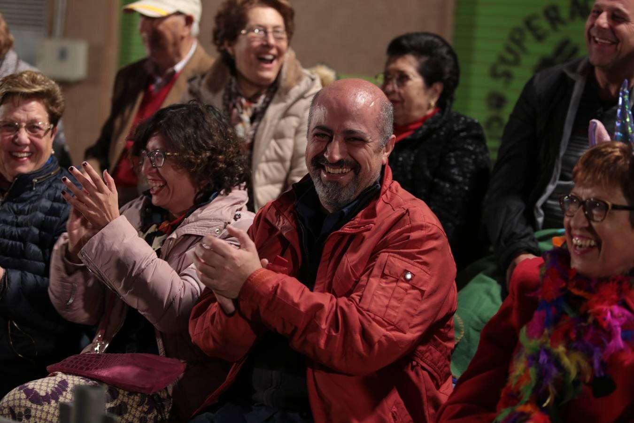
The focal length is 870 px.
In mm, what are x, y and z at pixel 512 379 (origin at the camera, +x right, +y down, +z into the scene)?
(523, 447, 2326)

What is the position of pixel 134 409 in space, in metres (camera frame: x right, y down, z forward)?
(-0.61, 0.66, 2.89)

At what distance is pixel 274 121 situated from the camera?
4.28 metres

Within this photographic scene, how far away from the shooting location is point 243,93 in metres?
4.44

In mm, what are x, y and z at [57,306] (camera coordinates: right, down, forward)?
(-976, 358, 3273)

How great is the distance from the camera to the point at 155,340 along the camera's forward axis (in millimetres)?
3172

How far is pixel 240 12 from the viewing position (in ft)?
14.7

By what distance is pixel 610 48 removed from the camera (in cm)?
356

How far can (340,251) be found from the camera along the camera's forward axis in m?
2.69

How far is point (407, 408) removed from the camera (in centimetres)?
261

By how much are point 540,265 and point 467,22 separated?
4.11 metres

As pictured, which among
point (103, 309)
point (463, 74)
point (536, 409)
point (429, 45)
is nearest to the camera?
point (536, 409)

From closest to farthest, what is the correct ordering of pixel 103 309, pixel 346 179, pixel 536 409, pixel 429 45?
pixel 536 409 → pixel 346 179 → pixel 103 309 → pixel 429 45

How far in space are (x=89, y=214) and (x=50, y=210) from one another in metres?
0.67

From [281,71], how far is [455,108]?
2.30 meters

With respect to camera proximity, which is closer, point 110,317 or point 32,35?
point 110,317

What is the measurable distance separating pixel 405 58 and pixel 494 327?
2.09 metres

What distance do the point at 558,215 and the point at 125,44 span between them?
4.12 metres

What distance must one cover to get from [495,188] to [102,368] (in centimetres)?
188

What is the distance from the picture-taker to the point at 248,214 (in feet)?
10.6

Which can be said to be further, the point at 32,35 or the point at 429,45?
the point at 32,35

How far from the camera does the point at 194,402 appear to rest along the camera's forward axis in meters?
2.98

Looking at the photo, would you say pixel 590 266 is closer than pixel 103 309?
Yes
